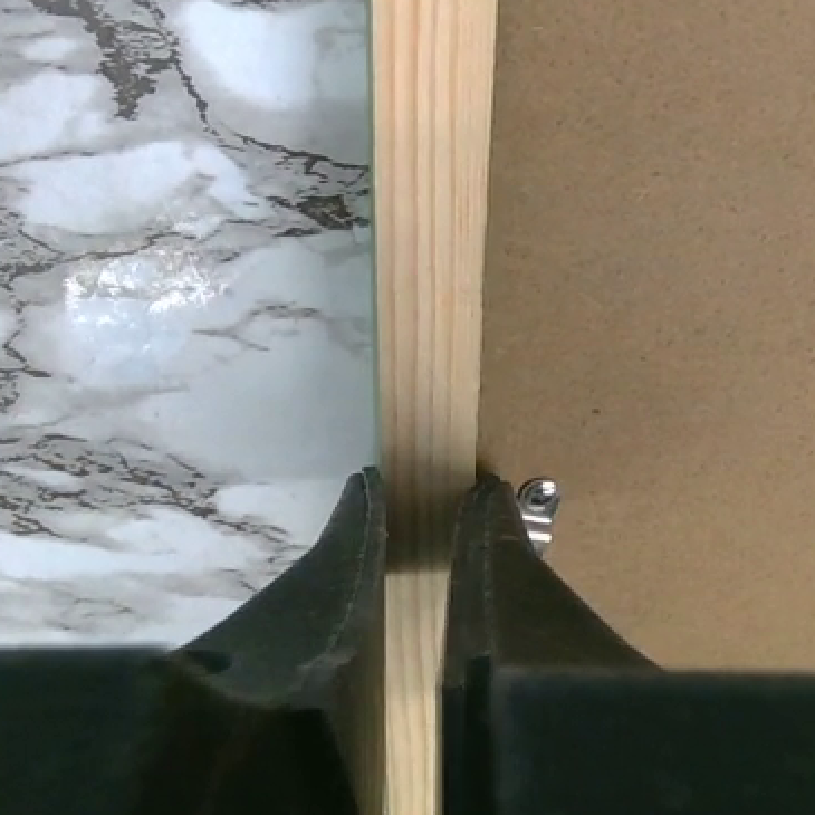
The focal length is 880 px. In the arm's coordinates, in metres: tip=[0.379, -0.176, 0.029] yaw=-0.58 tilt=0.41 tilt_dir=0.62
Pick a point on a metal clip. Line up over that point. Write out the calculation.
Metal clip: pixel (539, 499)
Going straight down, the gripper lands at: (439, 502)
Offset right in the image ≈ 0.019 m
Offset up in the image ≈ -0.007 m
Image right, in the arm's axes = (cos(yaw), sin(yaw)) = (cos(-0.58), sin(-0.58)) = (0.836, -0.548)
Image up, in the arm's axes = (-sin(yaw), cos(yaw)) = (0.548, 0.836)
Move = offset right × image right + offset up × image up = 0.019 × (0.836, -0.548) + (-0.007) × (0.548, 0.836) = (0.012, -0.016) m
New position = tip + move = (0.379, -0.176) + (0.012, -0.016) = (0.391, -0.192) m
Length of the move = √(0.012² + (-0.016)²) = 0.02000 m
Lined up before moving (within 0.02 m)? 0.02000 ≥ 0.02, so no
